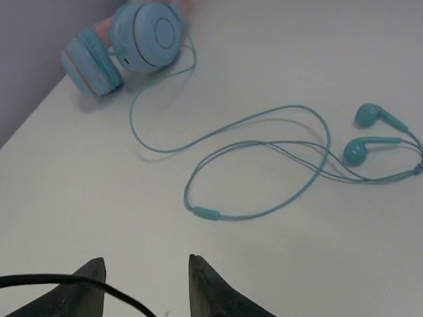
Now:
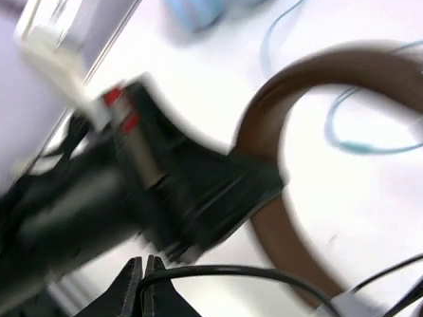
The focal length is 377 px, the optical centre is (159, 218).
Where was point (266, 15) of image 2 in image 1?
[159, 85]
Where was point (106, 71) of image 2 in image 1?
[22, 134]
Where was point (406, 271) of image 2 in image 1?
out of view
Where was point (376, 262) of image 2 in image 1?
out of view
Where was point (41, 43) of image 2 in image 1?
out of view
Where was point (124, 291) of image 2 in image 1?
on the gripper
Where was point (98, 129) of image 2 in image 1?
out of view
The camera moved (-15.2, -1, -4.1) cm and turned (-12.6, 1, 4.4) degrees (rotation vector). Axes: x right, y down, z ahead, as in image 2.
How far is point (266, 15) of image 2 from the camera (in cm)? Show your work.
Same point in image 1: (159, 85)
Lens distortion: small
With the camera's turn undone = (159, 85) rotated by (12.6, -1, -4.4) degrees = (137, -17)
Shift in x = 137 - 266 = -129 px
Pixels from centre = 137 - 159 = -22 px
Depth = (focal length * move right - pixels from centre * move ahead) / shift = (377 * (-15.2) - (-22) * (-4.1)) / (-129) = (-5730.4 - 90.2) / (-129) = -5820.6 / (-129) = 45.1 cm
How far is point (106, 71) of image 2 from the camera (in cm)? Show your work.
Same point in image 1: (22, 134)
Lens distortion: small
With the camera's turn undone = (22, 134) rotated by (12.6, -1, -4.4) degrees = (-6, 52)
Shift in x = -6 - 106 = -112 px
Pixels from centre = -6 - 159 = -165 px
Depth = (focal length * move right - pixels from centre * move ahead) / shift = (377 * (-15.2) - (-165) * (-4.1)) / (-112) = (-5730.4 - 676.5) / (-112) = -6406.9 / (-112) = 57.2 cm
